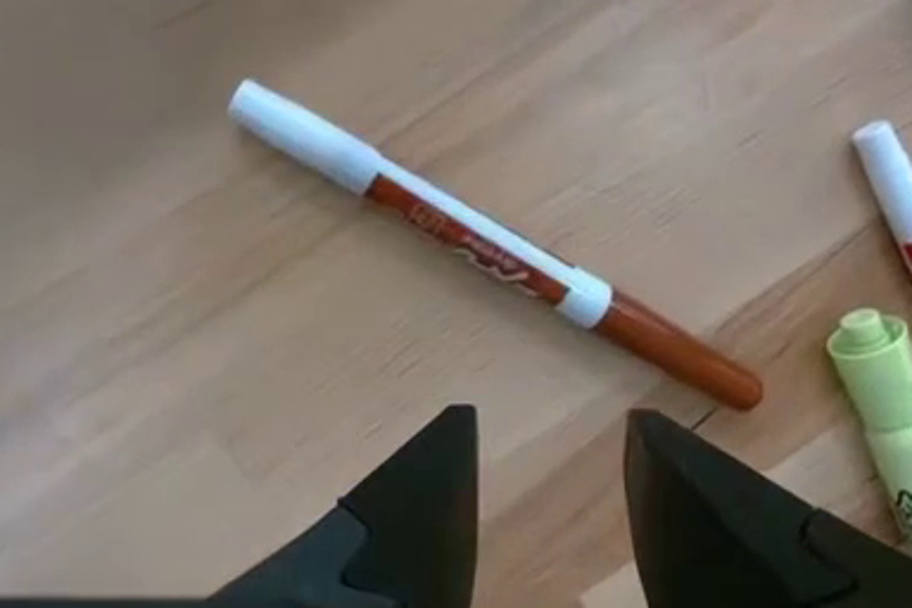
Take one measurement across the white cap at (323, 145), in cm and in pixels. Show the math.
Actual size ≈ 3.2 cm
Opposite edges: (234, 96), (375, 175)
Apparent size = √((375 − 234)² + (175 − 96)²) = 162 px
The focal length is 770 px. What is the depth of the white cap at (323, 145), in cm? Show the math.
Depth = focal length × actual size / apparent size = 770 × 3.2 / 162 = 15.2 cm
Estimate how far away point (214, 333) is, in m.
0.17
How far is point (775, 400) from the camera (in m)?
0.20
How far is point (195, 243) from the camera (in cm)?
16.3
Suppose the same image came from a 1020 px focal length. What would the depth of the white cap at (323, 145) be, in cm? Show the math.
Depth = focal length × actual size / apparent size = 1020 × 3.2 / 162 = 20.1 cm
